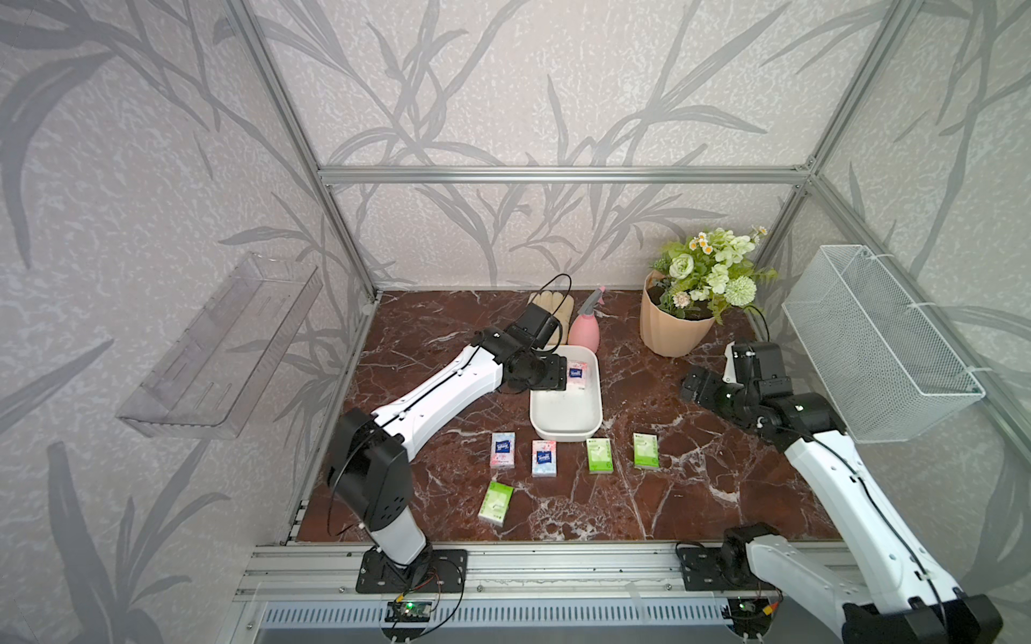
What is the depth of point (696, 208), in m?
1.063
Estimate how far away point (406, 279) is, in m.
1.240
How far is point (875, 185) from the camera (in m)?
0.805
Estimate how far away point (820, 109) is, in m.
0.869
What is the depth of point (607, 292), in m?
1.223
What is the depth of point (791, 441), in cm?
50.1
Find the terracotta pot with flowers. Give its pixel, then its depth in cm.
(696, 281), 87.5 cm
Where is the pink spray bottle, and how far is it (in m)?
(584, 327), 0.989 m
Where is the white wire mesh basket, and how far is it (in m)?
(886, 366), 0.632 m
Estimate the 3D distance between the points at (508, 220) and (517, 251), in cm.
10.9
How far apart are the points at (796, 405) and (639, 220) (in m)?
0.697
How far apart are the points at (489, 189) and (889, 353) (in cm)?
87.8
